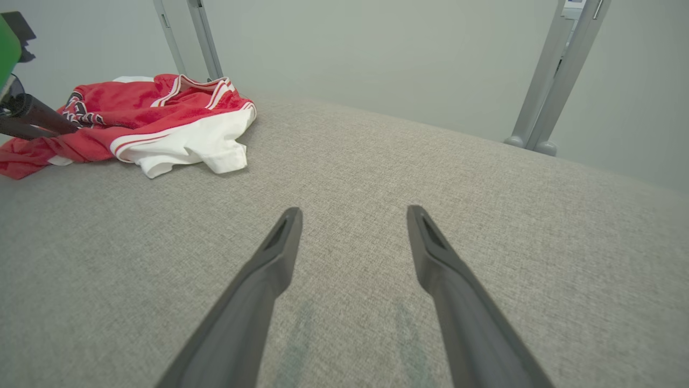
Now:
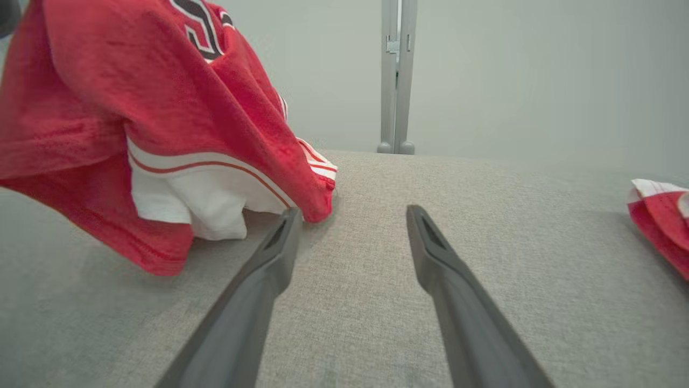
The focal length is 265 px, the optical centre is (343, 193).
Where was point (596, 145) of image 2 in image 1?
out of view
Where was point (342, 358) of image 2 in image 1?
out of view
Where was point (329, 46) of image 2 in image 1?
out of view
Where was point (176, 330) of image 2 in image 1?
hidden
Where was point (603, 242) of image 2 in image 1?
out of view
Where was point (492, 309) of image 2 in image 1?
on the gripper
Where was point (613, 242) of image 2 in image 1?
out of view
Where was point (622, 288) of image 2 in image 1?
out of view
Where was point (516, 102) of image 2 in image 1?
out of view
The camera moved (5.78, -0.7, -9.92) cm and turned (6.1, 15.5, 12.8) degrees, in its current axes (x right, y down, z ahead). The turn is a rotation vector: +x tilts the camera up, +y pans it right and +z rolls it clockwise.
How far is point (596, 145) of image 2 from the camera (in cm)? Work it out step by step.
In image 1: out of view, so can't triangulate
Depth by eye ≈ 54.2 cm
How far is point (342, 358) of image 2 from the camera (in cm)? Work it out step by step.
In image 1: out of view, so can't triangulate
Depth by eye ≈ 16.2 cm
